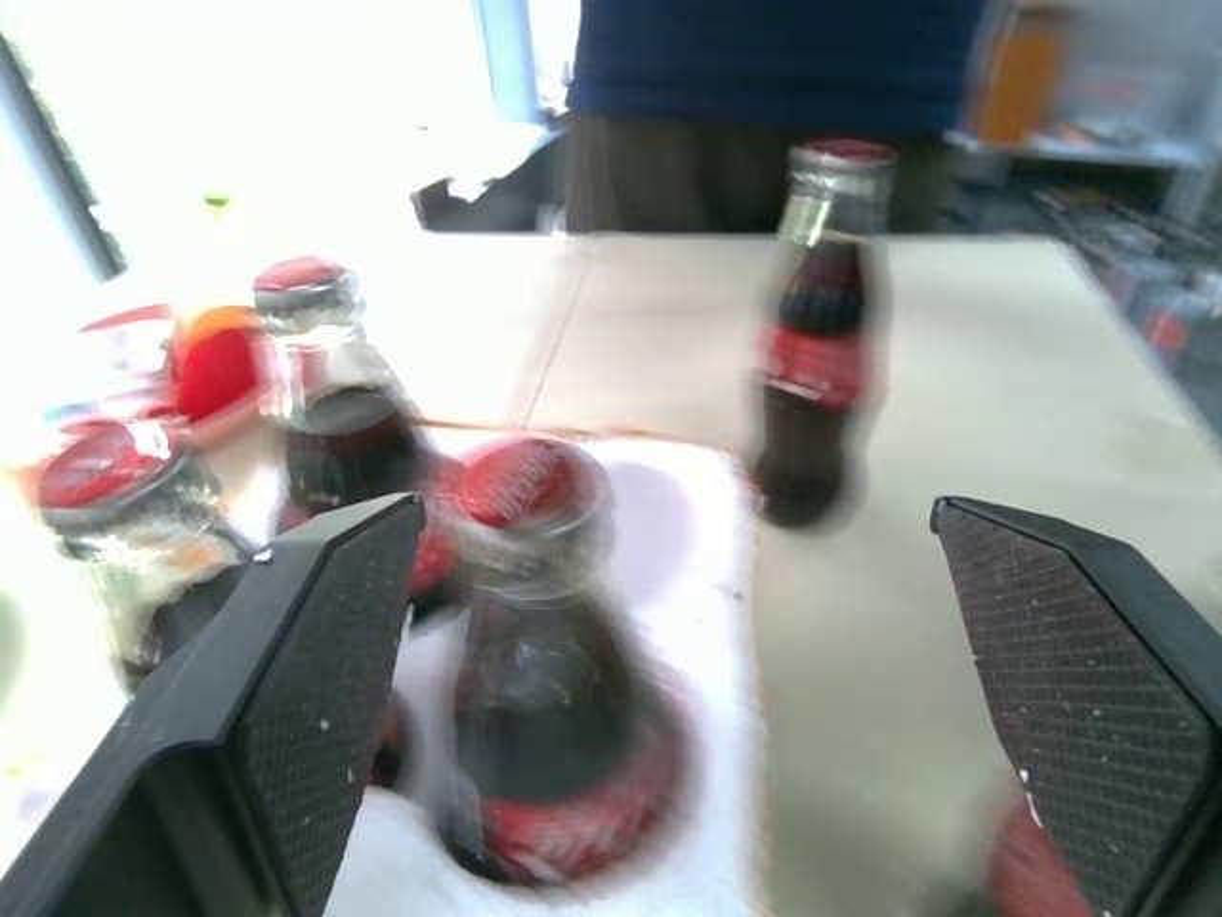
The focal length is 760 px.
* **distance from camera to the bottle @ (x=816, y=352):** 0.325 meters.
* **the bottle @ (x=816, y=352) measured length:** 0.175 meters.
